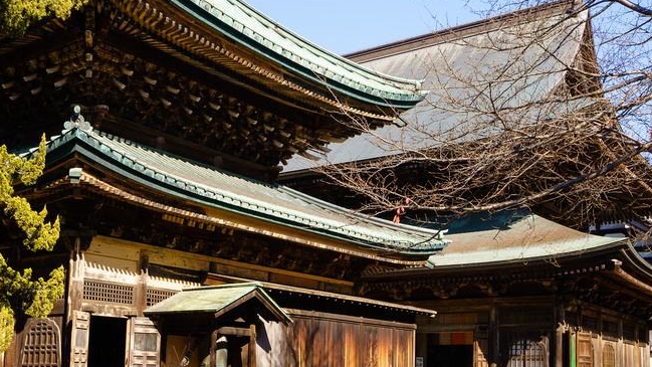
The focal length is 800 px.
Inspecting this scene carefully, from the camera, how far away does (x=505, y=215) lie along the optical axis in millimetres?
21649

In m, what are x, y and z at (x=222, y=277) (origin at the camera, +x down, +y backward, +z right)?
(1.62, -13.88, -1.80)

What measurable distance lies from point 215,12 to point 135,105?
7.24ft

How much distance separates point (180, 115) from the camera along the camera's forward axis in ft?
46.3

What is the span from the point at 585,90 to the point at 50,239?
6.78 m

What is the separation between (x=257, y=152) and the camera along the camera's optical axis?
1640 centimetres

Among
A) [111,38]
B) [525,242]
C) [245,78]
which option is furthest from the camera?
[525,242]

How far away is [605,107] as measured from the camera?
30.3ft

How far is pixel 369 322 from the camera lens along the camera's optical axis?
47.2 feet

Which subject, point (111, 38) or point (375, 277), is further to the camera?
point (375, 277)

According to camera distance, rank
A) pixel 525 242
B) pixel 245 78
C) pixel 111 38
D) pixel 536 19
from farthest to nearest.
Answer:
pixel 525 242 → pixel 245 78 → pixel 111 38 → pixel 536 19

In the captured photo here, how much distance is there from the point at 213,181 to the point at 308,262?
11.0ft

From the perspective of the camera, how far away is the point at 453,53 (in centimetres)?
2691

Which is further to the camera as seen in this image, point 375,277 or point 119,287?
point 375,277

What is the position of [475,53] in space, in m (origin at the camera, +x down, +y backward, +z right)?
(-4.23, -25.88, 4.88)

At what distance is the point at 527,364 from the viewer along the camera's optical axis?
65.7 ft

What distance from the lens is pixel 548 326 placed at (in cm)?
1978

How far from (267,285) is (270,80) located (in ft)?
13.3

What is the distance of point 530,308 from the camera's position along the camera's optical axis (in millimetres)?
20145

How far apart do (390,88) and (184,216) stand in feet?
21.1

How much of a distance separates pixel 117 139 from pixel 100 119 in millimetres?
477

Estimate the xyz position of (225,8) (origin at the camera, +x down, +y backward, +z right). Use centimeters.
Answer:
(-350, -1574, -201)

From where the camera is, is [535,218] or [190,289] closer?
[190,289]
